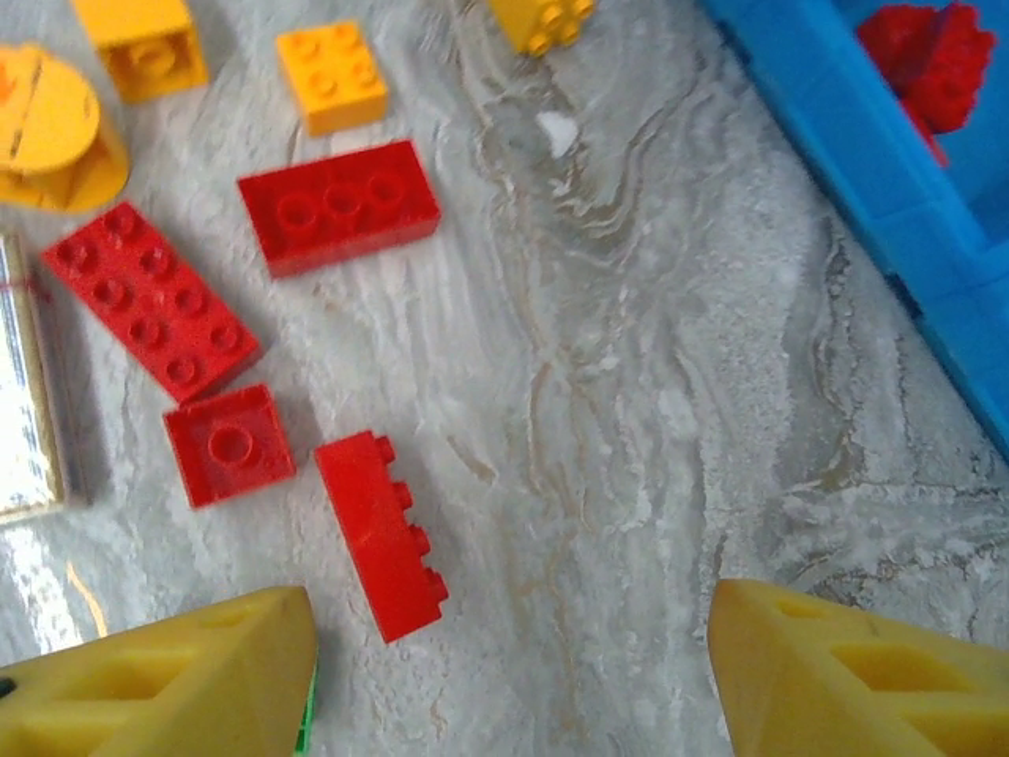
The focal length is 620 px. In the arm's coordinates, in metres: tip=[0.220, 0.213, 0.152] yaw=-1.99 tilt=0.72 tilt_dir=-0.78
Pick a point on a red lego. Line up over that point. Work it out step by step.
Red lego: pixel (338, 208)
Spot straight below the gripper: (412, 566)
Offset right in the picture ≈ -0.028 m
Offset up in the picture ≈ 0.123 m
Picture right, in the arm's axes = (cos(yaw), sin(yaw)) = (cos(-1.99), sin(-1.99)) = (-0.407, -0.913)
Picture up, in the arm's axes = (-sin(yaw), cos(yaw)) = (0.913, -0.407)
Move = offset right × picture right + offset up × picture up = -0.028 × (-0.407, -0.913) + 0.123 × (0.913, -0.407) = (0.124, -0.024) m
Target = tip + move = (0.220, 0.213) + (0.124, -0.024) = (0.344, 0.189) m
Distance to move = √(0.124² + (-0.024)²) = 0.126 m
Already lined up (within 0.02 m)? 0.126 ≥ 0.02, so no
